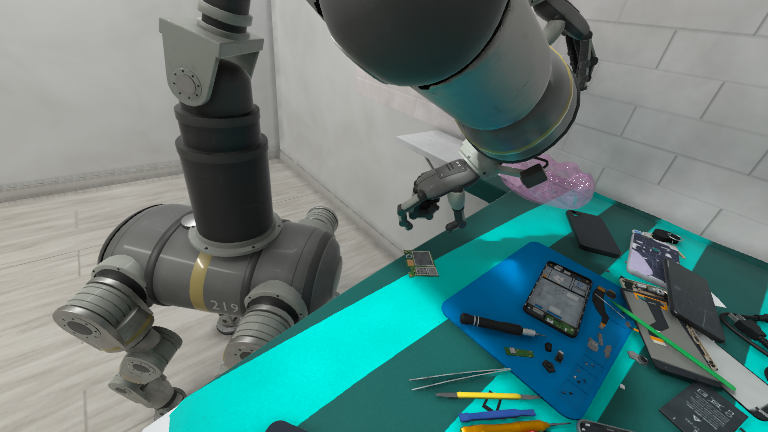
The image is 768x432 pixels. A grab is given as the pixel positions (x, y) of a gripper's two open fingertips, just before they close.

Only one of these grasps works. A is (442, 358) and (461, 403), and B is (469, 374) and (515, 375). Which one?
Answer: A

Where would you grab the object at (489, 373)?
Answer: [[456, 365], [467, 392]]

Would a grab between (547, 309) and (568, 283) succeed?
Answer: No

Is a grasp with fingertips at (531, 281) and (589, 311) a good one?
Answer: Yes

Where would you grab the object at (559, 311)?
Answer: [[529, 281], [590, 312]]

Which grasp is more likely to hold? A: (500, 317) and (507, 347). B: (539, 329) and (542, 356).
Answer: A

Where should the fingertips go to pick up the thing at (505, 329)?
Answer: [[491, 344], [504, 317]]

